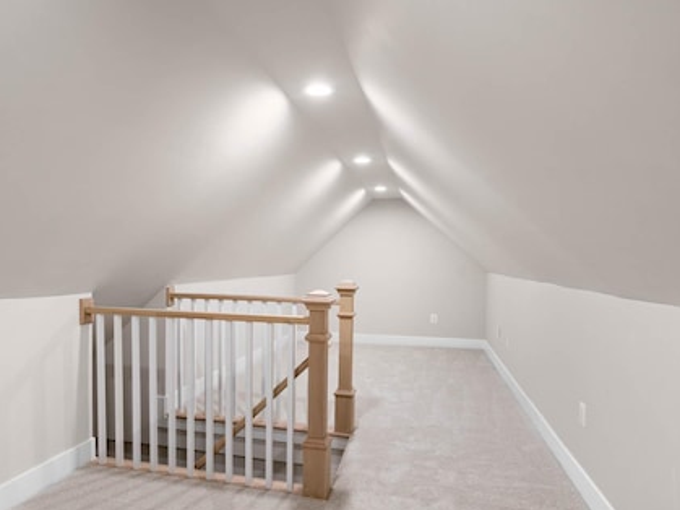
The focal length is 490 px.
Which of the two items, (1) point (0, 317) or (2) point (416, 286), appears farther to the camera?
(2) point (416, 286)

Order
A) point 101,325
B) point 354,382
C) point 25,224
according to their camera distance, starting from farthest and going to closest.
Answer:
point 354,382
point 101,325
point 25,224

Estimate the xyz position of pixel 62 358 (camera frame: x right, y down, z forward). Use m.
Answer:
(-1.53, 0.57, 2.59)

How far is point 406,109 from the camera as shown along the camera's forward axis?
8.05 feet

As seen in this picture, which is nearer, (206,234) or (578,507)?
(578,507)

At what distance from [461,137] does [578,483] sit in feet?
6.25

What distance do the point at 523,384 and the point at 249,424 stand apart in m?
2.65

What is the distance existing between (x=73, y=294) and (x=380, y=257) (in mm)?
5006

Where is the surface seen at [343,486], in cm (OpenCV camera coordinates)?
(1, 124, 259)

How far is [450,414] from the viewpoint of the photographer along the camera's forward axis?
3906 millimetres

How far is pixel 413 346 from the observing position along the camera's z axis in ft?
23.1

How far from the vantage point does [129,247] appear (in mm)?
2799

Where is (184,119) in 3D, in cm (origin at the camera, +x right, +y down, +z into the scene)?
(-73, -63, 225)

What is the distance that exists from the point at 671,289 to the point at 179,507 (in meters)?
2.22

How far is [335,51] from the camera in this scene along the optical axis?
228 centimetres

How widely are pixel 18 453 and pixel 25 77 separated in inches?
73.1

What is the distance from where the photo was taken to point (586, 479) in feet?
8.19

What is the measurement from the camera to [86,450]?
109 inches

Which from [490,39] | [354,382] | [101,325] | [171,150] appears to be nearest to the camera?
[490,39]

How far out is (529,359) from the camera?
13.2ft

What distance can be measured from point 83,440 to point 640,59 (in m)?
3.10

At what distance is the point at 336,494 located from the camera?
2498mm
